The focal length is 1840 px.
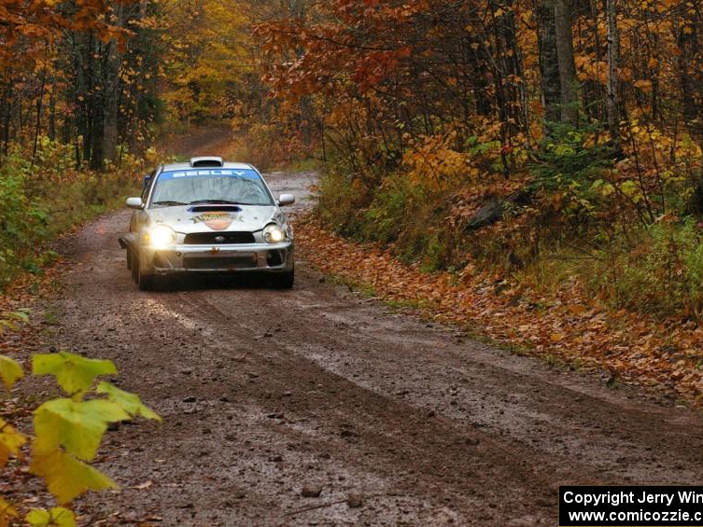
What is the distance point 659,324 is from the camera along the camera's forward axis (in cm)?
1878

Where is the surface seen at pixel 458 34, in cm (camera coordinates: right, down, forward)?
(194, -413, 3330)

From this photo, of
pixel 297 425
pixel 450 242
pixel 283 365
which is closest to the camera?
pixel 297 425

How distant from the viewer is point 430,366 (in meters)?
16.4

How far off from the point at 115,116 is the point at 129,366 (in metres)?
49.5

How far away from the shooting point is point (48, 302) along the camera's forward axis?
24.1 m

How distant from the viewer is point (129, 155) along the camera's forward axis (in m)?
69.7

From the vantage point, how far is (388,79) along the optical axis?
1432 inches

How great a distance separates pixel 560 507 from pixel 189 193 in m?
18.8

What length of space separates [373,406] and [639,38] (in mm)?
18101

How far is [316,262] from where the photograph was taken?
111ft

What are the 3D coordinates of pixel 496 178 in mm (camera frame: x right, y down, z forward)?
(2513, -1476, 32025)

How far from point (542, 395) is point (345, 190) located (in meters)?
28.8

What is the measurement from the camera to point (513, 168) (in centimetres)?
3186

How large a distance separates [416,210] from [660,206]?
1077cm

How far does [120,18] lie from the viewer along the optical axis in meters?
61.4

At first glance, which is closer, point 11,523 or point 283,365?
point 11,523

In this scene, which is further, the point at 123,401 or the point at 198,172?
the point at 198,172

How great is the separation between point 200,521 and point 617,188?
15.6 m

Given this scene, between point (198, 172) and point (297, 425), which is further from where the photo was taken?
point (198, 172)

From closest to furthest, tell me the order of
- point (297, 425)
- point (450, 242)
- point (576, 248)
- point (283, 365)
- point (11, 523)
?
point (11, 523)
point (297, 425)
point (283, 365)
point (576, 248)
point (450, 242)

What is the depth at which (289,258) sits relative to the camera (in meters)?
25.8

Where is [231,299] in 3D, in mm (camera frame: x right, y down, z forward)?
(-1572, 475, 24033)
